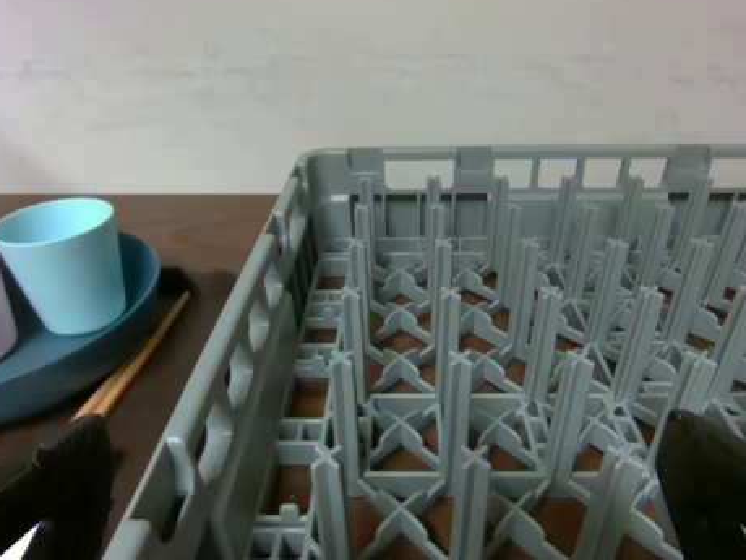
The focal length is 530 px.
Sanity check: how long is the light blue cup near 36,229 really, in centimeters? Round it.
10 centimeters.

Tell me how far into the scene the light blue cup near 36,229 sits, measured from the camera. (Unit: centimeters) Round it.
38 centimeters.

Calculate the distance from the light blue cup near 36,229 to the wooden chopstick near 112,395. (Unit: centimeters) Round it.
14 centimeters.

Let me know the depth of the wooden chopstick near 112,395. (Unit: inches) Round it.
13 inches.

